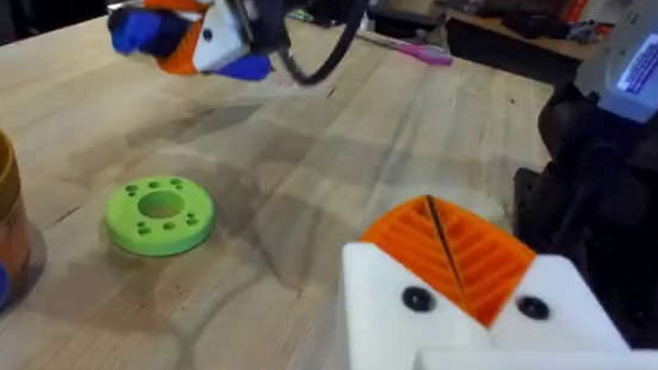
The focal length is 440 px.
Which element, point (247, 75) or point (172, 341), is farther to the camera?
point (247, 75)

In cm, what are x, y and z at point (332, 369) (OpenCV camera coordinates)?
(0.3, 13.0, 30.7)

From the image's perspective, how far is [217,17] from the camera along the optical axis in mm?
378

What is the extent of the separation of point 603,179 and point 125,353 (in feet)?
1.370

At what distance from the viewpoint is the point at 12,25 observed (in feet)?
8.496

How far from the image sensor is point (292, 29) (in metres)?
0.872

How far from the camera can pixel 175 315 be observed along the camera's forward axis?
31.7cm

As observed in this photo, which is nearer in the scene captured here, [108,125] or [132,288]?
[132,288]

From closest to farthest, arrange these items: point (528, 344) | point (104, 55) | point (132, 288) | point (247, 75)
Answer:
1. point (528, 344)
2. point (132, 288)
3. point (247, 75)
4. point (104, 55)

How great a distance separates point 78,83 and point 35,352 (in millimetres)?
390

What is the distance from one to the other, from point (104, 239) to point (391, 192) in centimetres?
29.1

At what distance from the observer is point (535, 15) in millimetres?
1881

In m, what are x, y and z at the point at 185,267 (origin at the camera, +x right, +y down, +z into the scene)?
(-0.117, 0.067, 0.354)

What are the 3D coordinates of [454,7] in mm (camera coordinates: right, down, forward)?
(516, -732, 1834)

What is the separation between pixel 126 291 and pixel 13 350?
75 mm

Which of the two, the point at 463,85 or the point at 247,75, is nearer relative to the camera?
the point at 247,75

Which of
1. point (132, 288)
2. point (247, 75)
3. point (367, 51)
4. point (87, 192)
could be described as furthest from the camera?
point (367, 51)

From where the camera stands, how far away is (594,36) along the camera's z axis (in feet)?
6.287

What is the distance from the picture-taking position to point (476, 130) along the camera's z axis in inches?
25.94

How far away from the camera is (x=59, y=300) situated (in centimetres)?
30.8

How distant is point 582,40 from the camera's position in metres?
1.869

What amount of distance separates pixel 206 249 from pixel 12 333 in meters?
0.144

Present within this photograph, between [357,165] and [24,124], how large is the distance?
1.209 ft
